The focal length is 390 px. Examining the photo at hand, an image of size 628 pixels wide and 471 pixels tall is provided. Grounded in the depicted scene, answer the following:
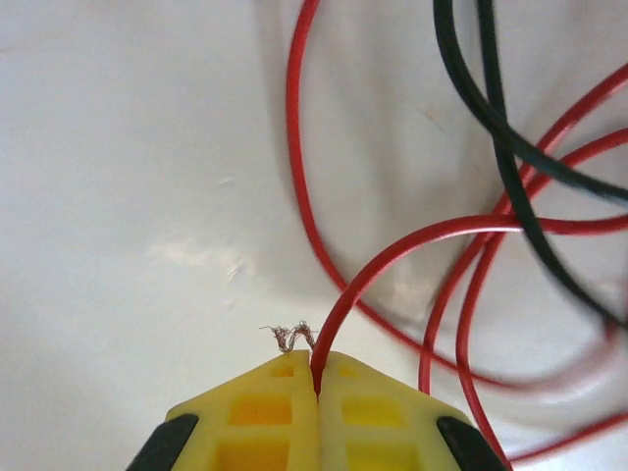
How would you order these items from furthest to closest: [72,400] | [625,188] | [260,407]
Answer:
[72,400], [625,188], [260,407]

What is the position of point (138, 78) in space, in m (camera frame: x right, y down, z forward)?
(-0.042, -0.038, 0.093)

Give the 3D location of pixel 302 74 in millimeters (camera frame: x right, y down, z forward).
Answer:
(-2, -38, 90)

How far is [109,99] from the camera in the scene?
0.096 m

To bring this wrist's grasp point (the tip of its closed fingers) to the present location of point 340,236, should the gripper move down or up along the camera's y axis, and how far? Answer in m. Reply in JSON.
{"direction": "up", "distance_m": 0.033}

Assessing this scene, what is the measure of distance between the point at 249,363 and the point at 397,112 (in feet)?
0.285

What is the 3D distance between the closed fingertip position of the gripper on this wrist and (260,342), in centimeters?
3.1

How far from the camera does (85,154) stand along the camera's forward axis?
102 millimetres

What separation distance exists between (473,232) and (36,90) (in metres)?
0.116

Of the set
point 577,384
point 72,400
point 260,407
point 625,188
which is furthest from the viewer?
point 72,400

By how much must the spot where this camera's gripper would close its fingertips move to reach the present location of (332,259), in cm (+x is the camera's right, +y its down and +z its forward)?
(0.4, -2.7, 1.3)

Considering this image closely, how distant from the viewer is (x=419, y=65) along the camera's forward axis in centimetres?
8.7

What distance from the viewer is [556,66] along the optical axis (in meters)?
0.085

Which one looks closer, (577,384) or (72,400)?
(577,384)

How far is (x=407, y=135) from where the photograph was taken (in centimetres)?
9.3

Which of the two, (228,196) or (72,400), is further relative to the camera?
(72,400)

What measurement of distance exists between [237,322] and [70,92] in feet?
0.251

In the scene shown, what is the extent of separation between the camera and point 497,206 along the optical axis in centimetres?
9.7

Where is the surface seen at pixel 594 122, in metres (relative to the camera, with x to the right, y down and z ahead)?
(0.065, -0.026, 0.088)

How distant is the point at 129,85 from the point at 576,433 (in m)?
0.166

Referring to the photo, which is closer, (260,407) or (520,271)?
(260,407)

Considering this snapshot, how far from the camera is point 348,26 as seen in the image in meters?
0.085

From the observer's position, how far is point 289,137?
3.73 inches

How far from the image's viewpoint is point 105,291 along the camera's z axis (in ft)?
0.387

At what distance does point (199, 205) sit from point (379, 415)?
6.8cm

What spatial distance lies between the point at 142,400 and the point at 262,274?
6.9 centimetres

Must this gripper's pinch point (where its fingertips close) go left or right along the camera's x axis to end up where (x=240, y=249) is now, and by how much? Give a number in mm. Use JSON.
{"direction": "left", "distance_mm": 21}
